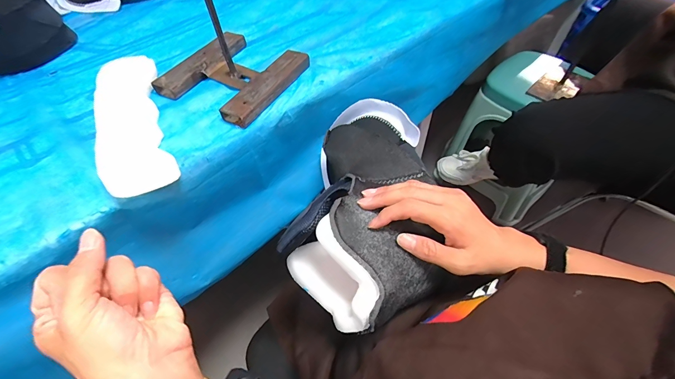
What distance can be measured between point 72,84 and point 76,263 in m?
0.409

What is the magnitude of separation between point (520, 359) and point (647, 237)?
852mm

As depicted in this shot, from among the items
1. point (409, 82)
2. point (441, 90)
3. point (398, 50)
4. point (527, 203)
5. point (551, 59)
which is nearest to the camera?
point (398, 50)

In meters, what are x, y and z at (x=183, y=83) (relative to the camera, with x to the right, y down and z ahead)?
(-0.222, -0.153, 0.460)

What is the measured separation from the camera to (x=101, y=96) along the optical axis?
43.3cm

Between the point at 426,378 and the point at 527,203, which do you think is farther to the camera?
the point at 527,203

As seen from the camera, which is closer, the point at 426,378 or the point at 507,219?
the point at 426,378

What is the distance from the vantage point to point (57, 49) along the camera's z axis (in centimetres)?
54.0

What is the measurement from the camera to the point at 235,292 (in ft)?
3.373

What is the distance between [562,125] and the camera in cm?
71.5

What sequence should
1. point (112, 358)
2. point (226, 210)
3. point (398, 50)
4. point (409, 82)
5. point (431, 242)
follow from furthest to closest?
point (409, 82) > point (398, 50) > point (226, 210) > point (431, 242) > point (112, 358)

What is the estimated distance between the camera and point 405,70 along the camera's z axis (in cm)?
56.8

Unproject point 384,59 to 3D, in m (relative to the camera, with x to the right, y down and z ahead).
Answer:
(0.077, -0.213, 0.522)

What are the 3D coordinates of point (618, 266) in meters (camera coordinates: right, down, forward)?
(0.310, 0.085, 0.351)

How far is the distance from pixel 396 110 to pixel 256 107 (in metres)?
0.185

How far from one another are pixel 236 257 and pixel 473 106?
2.877ft

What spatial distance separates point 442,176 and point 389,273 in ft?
2.956

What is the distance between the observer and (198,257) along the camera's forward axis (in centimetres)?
46.5

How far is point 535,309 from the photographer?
0.231 metres

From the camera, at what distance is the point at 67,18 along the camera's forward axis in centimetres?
60.7

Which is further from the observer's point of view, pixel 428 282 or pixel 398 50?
pixel 398 50

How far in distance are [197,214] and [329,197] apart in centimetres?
21.2

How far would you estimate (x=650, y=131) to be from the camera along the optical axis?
2.120 feet
